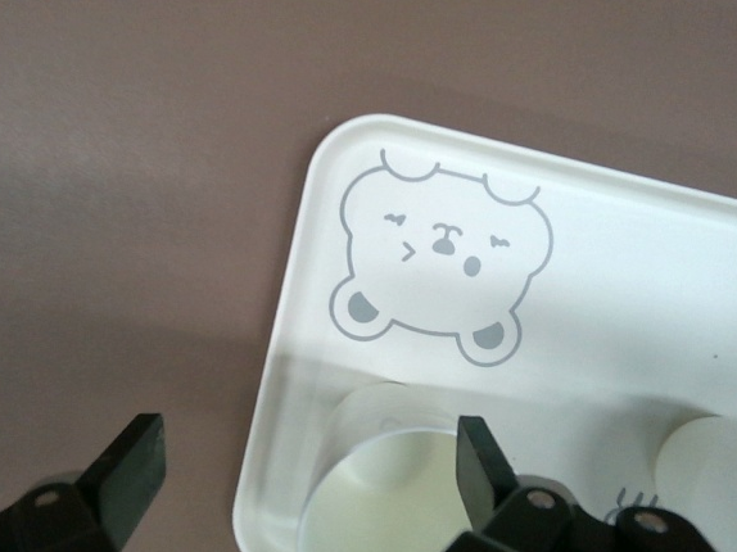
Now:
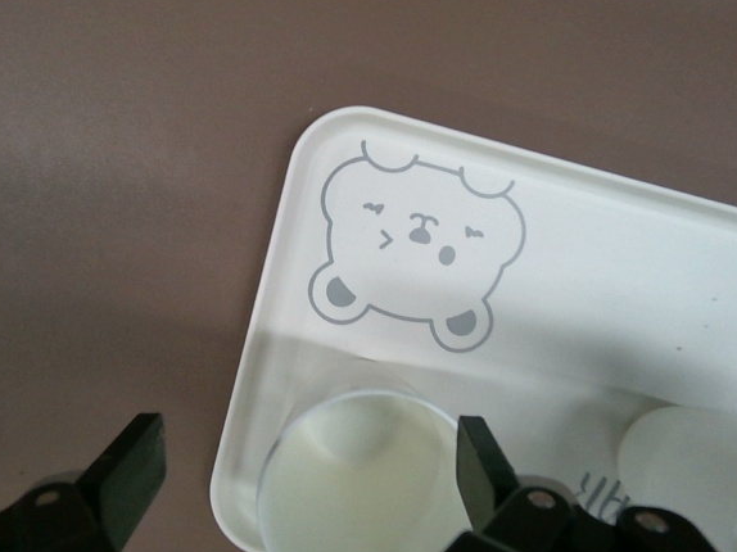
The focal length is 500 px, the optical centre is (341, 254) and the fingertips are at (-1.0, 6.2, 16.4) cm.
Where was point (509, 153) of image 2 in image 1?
[534, 158]
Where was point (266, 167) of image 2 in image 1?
[282, 179]
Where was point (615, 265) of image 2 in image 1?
[647, 271]
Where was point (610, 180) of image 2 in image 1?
[640, 183]
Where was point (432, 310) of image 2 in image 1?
[457, 323]
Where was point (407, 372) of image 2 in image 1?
[433, 388]
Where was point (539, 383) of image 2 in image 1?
[571, 396]
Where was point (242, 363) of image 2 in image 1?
[263, 384]
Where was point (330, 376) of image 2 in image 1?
[355, 394]
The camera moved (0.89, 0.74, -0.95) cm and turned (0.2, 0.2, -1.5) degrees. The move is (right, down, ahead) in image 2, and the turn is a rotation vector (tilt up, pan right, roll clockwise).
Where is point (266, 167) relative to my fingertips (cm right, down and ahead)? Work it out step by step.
Match in image 1: (282, 179)
Lens distortion: small
Without the rotation = (282, 179) rotated by (-0.2, -0.2, 1.5) degrees = (282, 179)
Shift in x = 282 - 266 = 16 px
Pixels from centre = 282 - 341 = -59 px
Depth = (focal length × move right - pixels from centre × move ahead) / shift = (500 × 0.89 - (-59) × (-0.95)) / 16 = (445 - 56.05) / 16 = 388.95 / 16 = 24.3 cm
Right of the camera = (x - centre x) × depth / focal length = (266 - 341) × 24.3 / 500 = -3.6 cm
Down from the camera = (y - centre y) × depth / focal length = (167 - 254) × 24.3 / 500 = -4.2 cm
Offset = (right, down, depth) - fingertips = (-3.6, -4.2, 24.3) - (-1.0, 6.2, 16.4) = (-2.6, -10.4, 7.9) cm
Between the fingers? no
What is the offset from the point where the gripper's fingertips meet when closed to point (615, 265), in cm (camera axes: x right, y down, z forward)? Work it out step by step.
Match in image 1: (647, 271)
Lens distortion: small
Without the rotation = (647, 271) rotated by (-0.2, -0.2, 1.5) degrees = (644, 281)
Shift in x = 644 - 615 = 29 px
Pixels from centre = 644 - 341 = 303 px
Depth = (focal length × move right - pixels from centre × move ahead) / shift = (500 × 0.89 - 303 × (-0.95)) / 29 = (445 - (-287.85)) / 29 = 732.85 / 29 = 25.3 cm
Right of the camera = (x - centre x) × depth / focal length = (615 - 341) × 25.3 / 500 = 13.9 cm
Down from the camera = (y - centre y) × depth / focal length = (265 - 254) × 25.3 / 500 = 0.6 cm
Offset = (right, down, depth) - fingertips = (13.9, 0.6, 25.3) - (-1.0, 6.2, 16.4) = (14.9, -5.6, 8.9) cm
Between the fingers? no
